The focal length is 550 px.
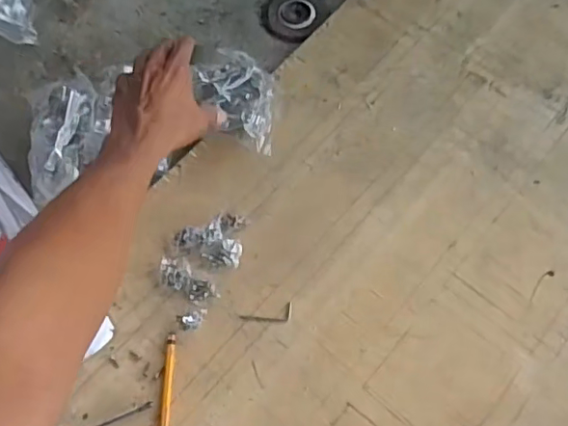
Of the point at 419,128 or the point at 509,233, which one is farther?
the point at 419,128

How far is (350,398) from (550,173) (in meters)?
0.33

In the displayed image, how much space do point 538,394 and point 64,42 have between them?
678mm

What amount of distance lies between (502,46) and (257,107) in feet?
1.02

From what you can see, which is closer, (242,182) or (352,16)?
(242,182)

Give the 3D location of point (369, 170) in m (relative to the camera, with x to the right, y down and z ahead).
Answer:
(0.096, -0.048, 0.617)

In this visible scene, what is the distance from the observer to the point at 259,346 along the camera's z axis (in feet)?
1.77

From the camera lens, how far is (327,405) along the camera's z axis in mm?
513

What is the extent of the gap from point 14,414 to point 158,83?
1.023ft

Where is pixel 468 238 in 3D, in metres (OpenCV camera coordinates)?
(0.192, 0.027, 0.576)

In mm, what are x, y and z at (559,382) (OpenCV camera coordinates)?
(259, 159, 517)

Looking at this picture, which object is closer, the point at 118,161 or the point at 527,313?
the point at 118,161

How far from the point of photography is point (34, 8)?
2.330 ft

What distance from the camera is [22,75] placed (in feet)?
2.26

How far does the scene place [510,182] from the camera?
599 millimetres

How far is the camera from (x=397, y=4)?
2.287 feet

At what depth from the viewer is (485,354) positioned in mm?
529

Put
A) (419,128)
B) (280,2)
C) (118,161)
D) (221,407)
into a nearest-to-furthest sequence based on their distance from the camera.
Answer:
1. (118,161)
2. (221,407)
3. (419,128)
4. (280,2)

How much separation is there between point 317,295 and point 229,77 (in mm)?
258

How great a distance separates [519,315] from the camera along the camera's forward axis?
0.54 metres

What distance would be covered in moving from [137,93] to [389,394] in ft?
1.16

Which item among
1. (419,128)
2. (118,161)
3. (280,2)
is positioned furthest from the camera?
(280,2)

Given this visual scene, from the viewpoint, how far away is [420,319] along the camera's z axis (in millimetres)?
544
